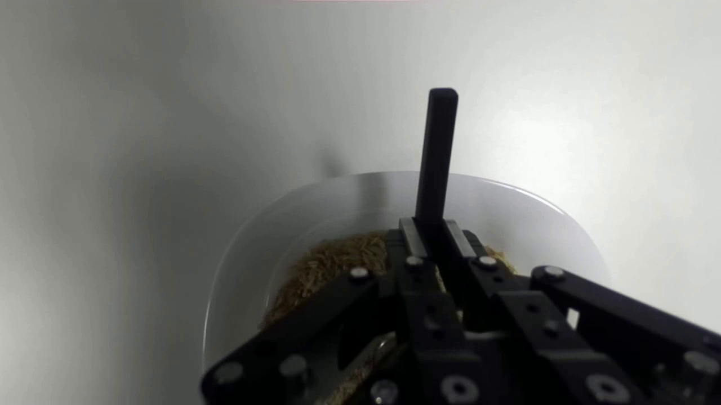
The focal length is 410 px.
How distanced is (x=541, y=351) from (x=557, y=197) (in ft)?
0.586

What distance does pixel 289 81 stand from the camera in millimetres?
246

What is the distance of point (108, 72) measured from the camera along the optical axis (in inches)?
9.84

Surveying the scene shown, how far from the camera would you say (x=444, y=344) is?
0.286 feet

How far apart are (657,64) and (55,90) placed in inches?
14.12

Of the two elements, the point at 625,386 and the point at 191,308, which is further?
the point at 191,308

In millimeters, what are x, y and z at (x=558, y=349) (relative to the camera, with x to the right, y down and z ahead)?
(42, 31, 87)

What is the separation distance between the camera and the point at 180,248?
253mm

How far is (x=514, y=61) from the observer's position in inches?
9.43

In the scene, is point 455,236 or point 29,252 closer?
point 455,236

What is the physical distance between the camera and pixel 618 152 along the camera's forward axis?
0.787ft

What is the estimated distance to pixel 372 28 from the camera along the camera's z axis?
0.795ft

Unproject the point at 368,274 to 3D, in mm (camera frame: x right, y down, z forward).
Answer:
(2, 21, 119)

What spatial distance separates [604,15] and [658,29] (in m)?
0.032

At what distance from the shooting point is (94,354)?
0.848 feet

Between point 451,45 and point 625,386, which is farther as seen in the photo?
point 451,45

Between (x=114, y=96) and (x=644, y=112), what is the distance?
1.034 ft
